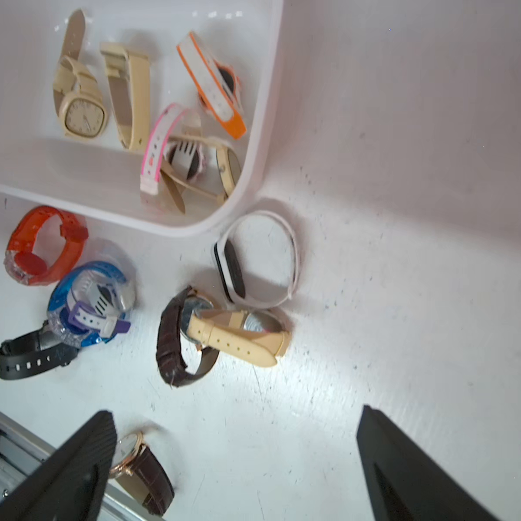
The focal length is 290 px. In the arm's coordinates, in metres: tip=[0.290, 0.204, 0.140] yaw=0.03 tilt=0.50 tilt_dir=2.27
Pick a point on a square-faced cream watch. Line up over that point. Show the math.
Square-faced cream watch: pixel (79, 102)
Going straight down, the gripper lands at: (300, 318)
Error right in the picture ~ -0.180 m
Error up in the picture ~ 0.160 m
Picture right, in the arm's axes = (cos(yaw), sin(yaw)) = (cos(0.03), sin(0.03)) = (1.000, 0.030)
Picture up, in the arm's axes = (-sin(yaw), cos(yaw)) = (-0.030, 1.000)
Move = error right * picture right + error up * picture up = -0.180 * (1.000, 0.030) + 0.160 * (-0.030, 1.000) = (-0.185, 0.155) m
New position = tip + move = (0.290, 0.204) + (-0.185, 0.155) = (0.105, 0.359) m
Length of the move = sqrt((-0.185)**2 + 0.155**2) = 0.241 m
Lined up before the move (within 0.02 m)? 0.241 >= 0.02, so no
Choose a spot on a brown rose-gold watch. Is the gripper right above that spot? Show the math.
Brown rose-gold watch: pixel (137, 471)
Going straight down, the gripper lands at: (300, 318)
Error right in the picture ~ -0.131 m
Error up in the picture ~ -0.128 m
Picture right, in the arm's axes = (cos(yaw), sin(yaw)) = (cos(0.03), sin(0.03)) = (1.000, 0.030)
Picture up, in the arm's axes = (-sin(yaw), cos(yaw)) = (-0.030, 1.000)
Move = error right * picture right + error up * picture up = -0.131 * (1.000, 0.030) + (-0.128) * (-0.030, 1.000) = (-0.127, -0.132) m
New position = tip + move = (0.290, 0.204) + (-0.127, -0.132) = (0.163, 0.072) m
Length of the move = sqrt((-0.127)**2 + (-0.132)**2) = 0.183 m
Lined up (within 0.02 m)? 0.183 >= 0.02, so no
